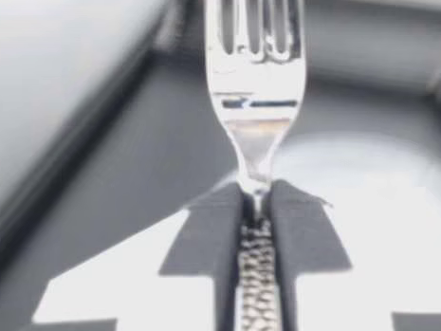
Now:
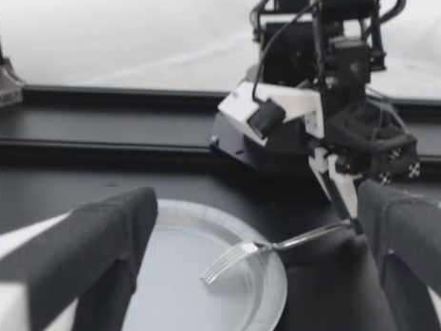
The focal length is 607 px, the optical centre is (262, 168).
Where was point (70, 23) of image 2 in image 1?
out of view
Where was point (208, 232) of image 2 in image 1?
[430, 199]
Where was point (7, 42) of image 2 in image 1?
out of view
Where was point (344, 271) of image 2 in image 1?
out of view
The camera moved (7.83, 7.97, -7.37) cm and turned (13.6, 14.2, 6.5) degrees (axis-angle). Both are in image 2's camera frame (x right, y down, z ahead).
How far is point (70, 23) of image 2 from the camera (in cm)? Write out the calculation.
Match in image 1: out of view, so can't triangulate
Estimated depth ≈ 90.9 cm
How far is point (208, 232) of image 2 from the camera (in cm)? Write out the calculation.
Match in image 1: (430, 199)
Lens distortion: small
Without the rotation = (430, 199) rotated by (-13.6, -14.2, -6.5) degrees = (289, 333)
Parallax in y = 333 − 232 = 101 px
Pixels from centre = 333 − 168 = 165 px
Depth = (focal length × move down − pixels from centre × move ahead) / parallax = (607 × 7.97 − 165 × (-7.37)) / 101 = (4837.79 − (-1216.05)) / 101 = 6053.84 / 101 = 59.9 cm
